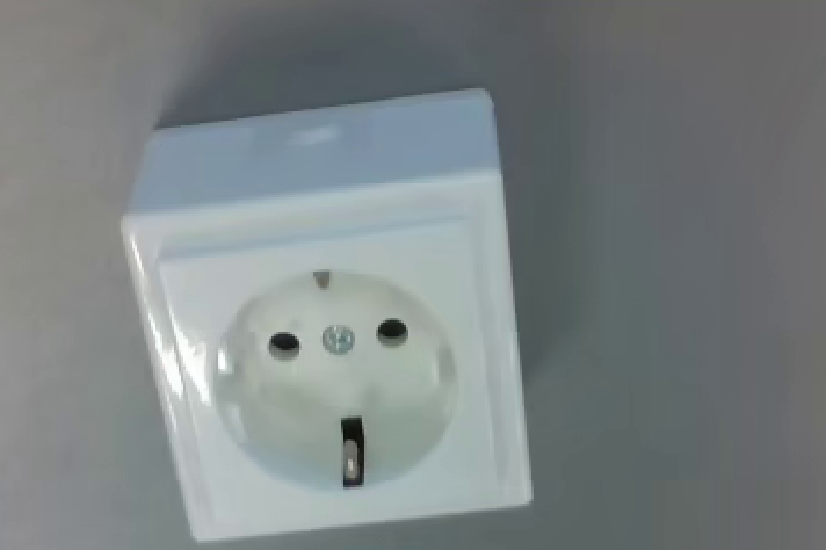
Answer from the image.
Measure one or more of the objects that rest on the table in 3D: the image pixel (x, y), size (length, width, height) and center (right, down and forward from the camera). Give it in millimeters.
1. white power socket: [325, 295], [60, 59, 51], [-13, 5, 252] mm

